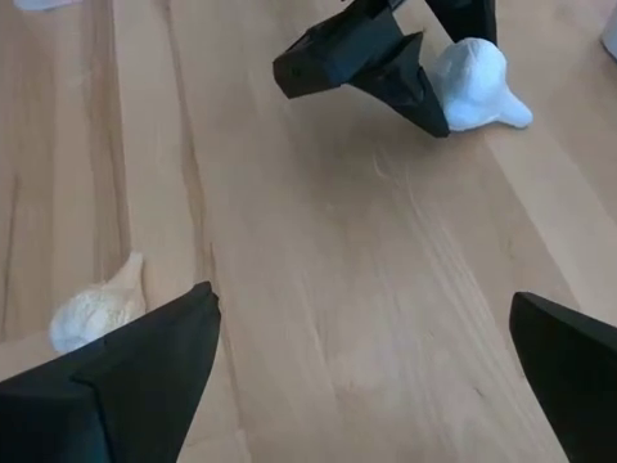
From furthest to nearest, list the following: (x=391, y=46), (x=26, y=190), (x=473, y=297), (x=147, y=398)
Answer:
(x=26, y=190)
(x=473, y=297)
(x=391, y=46)
(x=147, y=398)

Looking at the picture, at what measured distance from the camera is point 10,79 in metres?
0.332

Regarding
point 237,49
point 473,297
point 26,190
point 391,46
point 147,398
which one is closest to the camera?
point 147,398

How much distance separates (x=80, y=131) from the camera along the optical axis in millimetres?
301

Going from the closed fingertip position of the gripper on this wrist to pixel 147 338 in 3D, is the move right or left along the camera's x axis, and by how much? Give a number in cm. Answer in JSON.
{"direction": "left", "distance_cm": 4.5}

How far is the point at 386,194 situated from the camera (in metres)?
0.258

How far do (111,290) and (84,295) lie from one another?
1.5 centimetres

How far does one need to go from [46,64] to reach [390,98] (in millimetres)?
276

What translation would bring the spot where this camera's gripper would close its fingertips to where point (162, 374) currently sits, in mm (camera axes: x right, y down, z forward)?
(-43, 7, -32)

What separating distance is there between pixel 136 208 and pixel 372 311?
0.525ft

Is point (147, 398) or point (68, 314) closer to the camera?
point (147, 398)

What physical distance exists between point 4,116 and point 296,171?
0.223 metres

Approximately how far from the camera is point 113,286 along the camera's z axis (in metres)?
0.236

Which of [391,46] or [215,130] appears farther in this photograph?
[215,130]

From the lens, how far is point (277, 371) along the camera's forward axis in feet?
0.709

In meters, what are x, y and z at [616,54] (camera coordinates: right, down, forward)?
(0.224, -0.129, 0.289)

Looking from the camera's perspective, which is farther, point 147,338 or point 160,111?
point 160,111

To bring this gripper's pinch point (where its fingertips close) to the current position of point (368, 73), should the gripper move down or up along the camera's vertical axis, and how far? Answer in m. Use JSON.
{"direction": "up", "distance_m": 0.098}

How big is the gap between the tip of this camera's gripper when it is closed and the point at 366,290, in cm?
12.5

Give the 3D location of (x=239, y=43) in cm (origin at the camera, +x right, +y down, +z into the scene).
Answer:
(-5.4, -14.8, 33.0)

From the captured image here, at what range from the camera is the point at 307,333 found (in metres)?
0.223

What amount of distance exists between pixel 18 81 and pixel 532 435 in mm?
416

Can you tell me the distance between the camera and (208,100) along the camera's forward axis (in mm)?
305

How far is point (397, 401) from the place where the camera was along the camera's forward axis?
0.669ft

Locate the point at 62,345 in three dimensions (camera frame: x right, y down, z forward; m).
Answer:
(-0.124, 0.057, 0.215)

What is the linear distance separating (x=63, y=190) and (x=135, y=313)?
114 mm

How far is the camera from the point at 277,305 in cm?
23.2
